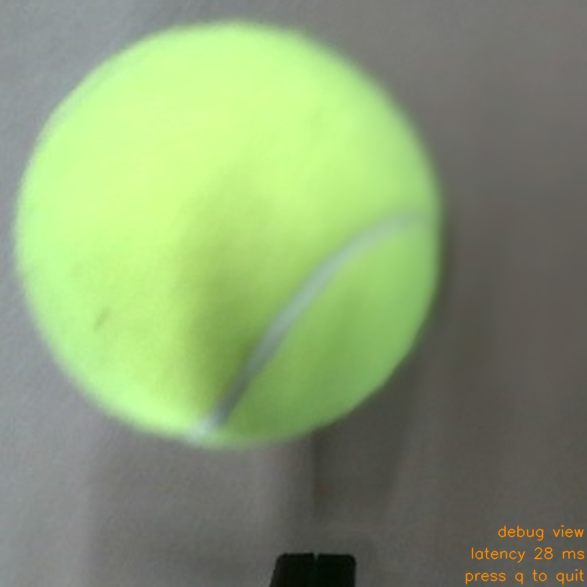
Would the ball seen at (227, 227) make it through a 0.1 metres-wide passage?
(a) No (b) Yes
b
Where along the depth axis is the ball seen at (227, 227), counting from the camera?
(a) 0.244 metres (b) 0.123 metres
b
